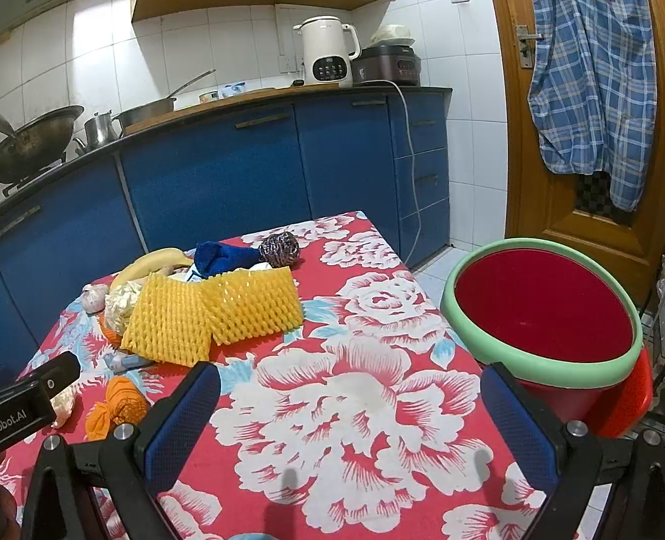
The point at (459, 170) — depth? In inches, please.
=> Somewhere near 49.5 inches.
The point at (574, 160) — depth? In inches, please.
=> Somewhere near 30.7 inches.
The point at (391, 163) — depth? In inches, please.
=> Somewhere near 40.8 inches.
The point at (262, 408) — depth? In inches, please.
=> Somewhere near 7.8 inches.
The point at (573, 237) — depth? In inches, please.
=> Somewhere near 36.9 inches.
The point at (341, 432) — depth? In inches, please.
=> Somewhere near 6.7 inches.
